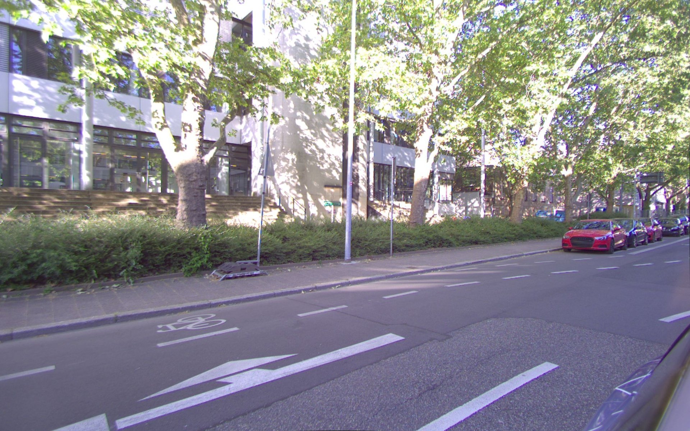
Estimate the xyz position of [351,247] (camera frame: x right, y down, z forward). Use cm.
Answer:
(37, 111, 1143)

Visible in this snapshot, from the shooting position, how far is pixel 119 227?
7271 millimetres

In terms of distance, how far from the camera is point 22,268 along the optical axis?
6109 millimetres

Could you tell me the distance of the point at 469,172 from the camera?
43.8m

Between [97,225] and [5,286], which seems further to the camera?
[97,225]

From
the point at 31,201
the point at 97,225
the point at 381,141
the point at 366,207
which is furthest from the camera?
the point at 381,141

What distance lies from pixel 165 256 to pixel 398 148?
86.1 feet

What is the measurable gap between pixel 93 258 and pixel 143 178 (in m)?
17.5

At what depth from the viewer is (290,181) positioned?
1909cm

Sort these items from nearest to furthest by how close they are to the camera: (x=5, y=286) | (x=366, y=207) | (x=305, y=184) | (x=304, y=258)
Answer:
(x=5, y=286) → (x=304, y=258) → (x=305, y=184) → (x=366, y=207)

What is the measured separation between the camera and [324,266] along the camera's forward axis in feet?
31.7

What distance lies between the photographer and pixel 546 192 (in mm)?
59806

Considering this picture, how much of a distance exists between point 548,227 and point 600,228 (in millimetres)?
6888

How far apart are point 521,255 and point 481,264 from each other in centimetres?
389

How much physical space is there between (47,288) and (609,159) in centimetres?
3202

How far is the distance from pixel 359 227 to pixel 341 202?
9115 millimetres

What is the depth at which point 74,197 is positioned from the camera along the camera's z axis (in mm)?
13079

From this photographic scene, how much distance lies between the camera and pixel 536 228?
1954 cm

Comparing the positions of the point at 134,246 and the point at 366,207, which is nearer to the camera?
the point at 134,246

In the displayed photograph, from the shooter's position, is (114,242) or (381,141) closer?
(114,242)

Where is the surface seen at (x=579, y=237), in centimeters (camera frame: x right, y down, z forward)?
(1016, 106, 1514)

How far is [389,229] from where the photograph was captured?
13056 millimetres

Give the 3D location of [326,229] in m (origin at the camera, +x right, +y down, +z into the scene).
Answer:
(-0.48, 0.60, 12.46)
